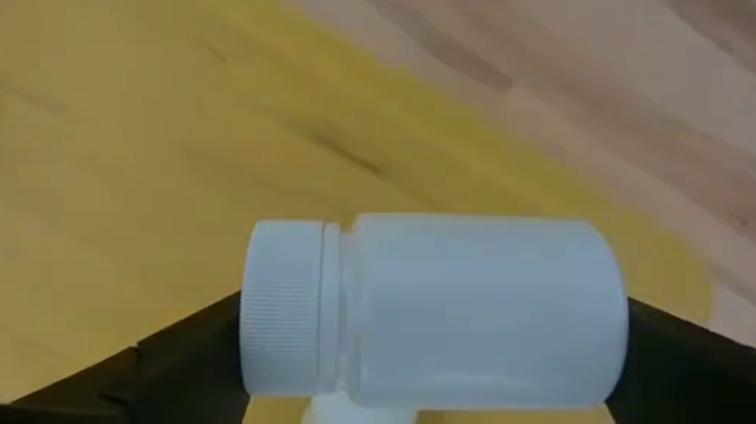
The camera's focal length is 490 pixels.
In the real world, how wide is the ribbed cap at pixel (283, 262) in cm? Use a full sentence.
Measured across, the ribbed cap at pixel (283, 262) comes to 1.4 centimeters.
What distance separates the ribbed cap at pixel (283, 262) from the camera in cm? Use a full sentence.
In this image, the depth of the ribbed cap at pixel (283, 262) is roughly 8.8 centimeters.
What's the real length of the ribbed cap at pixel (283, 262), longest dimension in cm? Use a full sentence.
The real-world length of the ribbed cap at pixel (283, 262) comes to approximately 3.2 centimeters.
